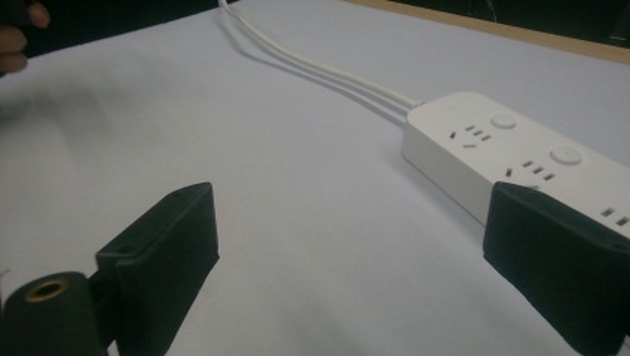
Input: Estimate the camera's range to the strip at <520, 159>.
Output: 18.1 cm
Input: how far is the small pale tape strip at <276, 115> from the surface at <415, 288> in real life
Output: No small pale tape strip in view, so I can't say.
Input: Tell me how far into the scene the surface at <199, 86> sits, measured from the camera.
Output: 34.8 cm
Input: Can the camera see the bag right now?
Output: no
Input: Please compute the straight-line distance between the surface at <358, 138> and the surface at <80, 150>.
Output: 23.7 cm
